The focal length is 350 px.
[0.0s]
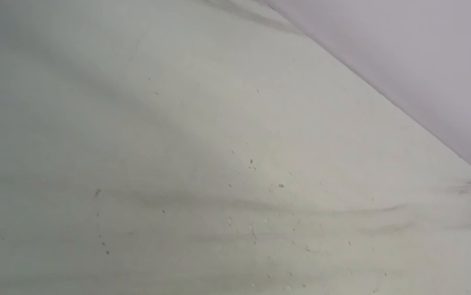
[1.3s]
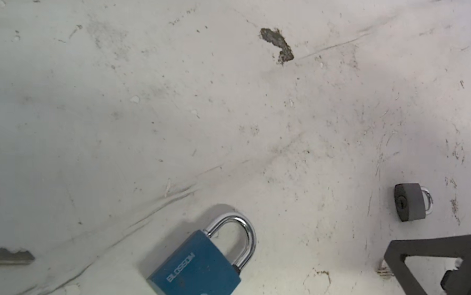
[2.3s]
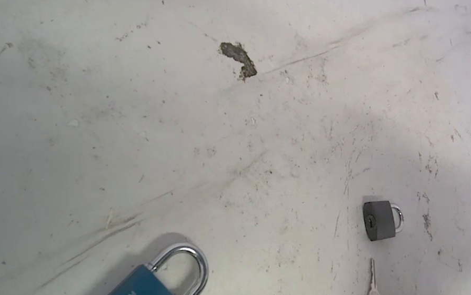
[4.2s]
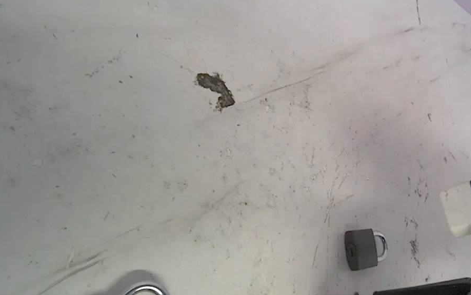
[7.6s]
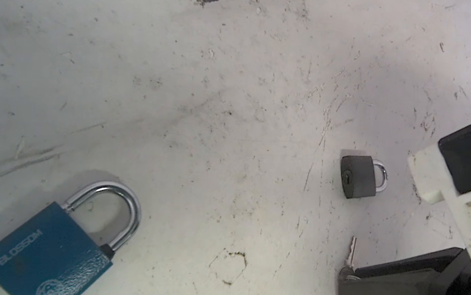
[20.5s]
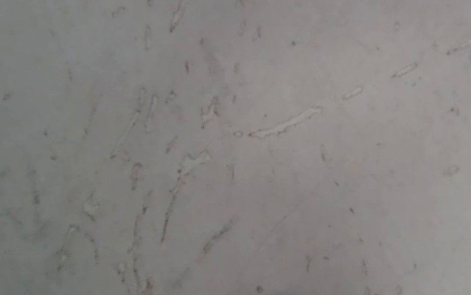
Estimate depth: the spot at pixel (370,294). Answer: Close to 89 millimeters.
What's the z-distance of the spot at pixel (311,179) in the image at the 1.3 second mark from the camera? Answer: Close to 260 millimeters.
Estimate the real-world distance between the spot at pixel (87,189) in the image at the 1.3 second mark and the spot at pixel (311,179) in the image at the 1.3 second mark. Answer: Close to 147 millimeters.
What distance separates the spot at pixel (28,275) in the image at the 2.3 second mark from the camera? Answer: 172 millimeters.
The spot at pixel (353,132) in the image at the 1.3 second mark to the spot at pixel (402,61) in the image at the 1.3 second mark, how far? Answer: About 129 millimeters, straight-line.
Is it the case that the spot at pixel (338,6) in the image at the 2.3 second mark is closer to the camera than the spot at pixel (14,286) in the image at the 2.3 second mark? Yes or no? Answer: no
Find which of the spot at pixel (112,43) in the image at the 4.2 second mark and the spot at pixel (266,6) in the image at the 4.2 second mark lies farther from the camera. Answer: It would be the spot at pixel (266,6) in the image at the 4.2 second mark.
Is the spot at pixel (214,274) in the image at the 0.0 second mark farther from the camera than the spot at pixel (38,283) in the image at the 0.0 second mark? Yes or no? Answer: yes
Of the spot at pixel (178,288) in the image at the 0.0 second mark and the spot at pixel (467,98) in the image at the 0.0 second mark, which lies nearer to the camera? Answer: The spot at pixel (178,288) in the image at the 0.0 second mark is closest.
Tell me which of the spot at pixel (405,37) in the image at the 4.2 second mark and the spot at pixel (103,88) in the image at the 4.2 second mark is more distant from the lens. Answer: The spot at pixel (405,37) in the image at the 4.2 second mark is further away.
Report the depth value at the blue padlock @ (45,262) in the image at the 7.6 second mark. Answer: The blue padlock @ (45,262) in the image at the 7.6 second mark sits about 162 millimeters away.
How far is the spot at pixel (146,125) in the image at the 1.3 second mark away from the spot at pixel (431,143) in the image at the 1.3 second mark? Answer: roughly 298 millimeters
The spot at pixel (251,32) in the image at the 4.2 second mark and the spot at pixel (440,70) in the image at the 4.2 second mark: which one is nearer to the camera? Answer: The closer one is the spot at pixel (251,32) in the image at the 4.2 second mark.
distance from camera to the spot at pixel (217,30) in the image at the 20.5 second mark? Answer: The depth is 102 millimeters.
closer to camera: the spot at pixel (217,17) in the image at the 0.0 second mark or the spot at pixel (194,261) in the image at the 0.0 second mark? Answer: The spot at pixel (194,261) in the image at the 0.0 second mark, I think.
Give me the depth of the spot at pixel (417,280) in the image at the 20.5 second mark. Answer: 87 millimeters from the camera.
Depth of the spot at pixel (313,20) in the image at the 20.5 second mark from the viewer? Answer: About 97 millimeters from the camera.
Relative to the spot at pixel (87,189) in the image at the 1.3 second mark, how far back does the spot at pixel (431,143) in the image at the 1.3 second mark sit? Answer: Just about 170 millimeters.
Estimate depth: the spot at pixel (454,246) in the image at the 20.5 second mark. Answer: Depth: 85 millimeters.
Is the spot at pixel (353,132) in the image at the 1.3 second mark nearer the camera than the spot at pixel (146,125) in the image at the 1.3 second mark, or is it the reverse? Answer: Pretty sure it's the spot at pixel (146,125) in the image at the 1.3 second mark.
